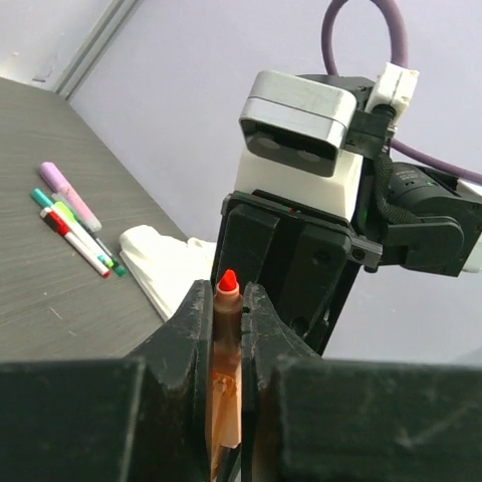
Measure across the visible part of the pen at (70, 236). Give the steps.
Actual size ≈ 11.1 cm
Opposite edges: (43, 209), (109, 275)
Size in the image = √((109 − 43)² + (275 − 209)²) = 93 px
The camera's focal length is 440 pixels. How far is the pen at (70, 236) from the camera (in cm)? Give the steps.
Depth = focal length × actual size / size in the image = 440 × 11.1 / 93 = 52.5 cm
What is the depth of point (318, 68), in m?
0.709
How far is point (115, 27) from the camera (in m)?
0.810
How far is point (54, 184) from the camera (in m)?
0.574
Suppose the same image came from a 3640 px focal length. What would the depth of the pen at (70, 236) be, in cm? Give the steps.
Depth = focal length × actual size / size in the image = 3640 × 11.1 / 93 = 434.5 cm
